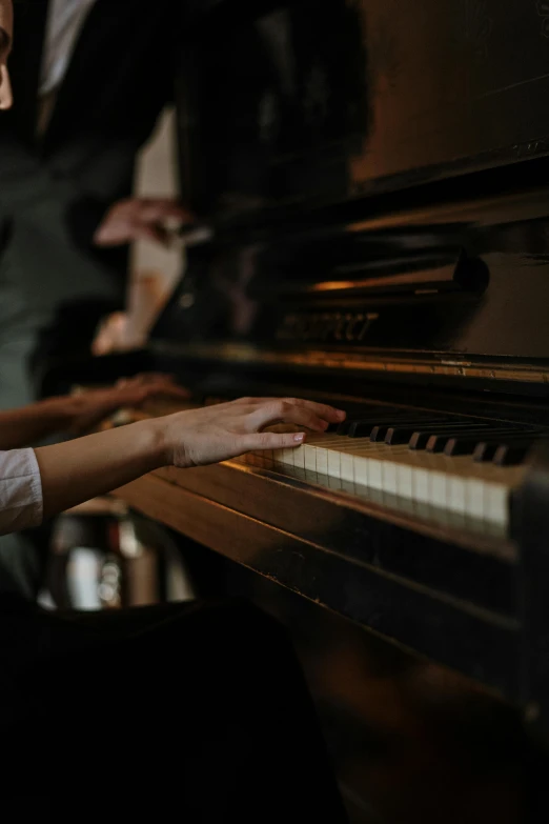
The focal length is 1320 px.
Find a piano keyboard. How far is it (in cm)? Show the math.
Position in the image: (406, 461)
Endpoints: (119, 423), (523, 474)
Size in the image = √((523 − 119)² + (474 − 423)²) = 407 px
Real size ≈ 60.0 cm
Depth = focal length × real size / size in the image = 1320 × 60.0 / 407 = 194.6 cm
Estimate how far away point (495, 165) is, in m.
2.298
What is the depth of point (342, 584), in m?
1.931
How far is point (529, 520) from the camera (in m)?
1.646
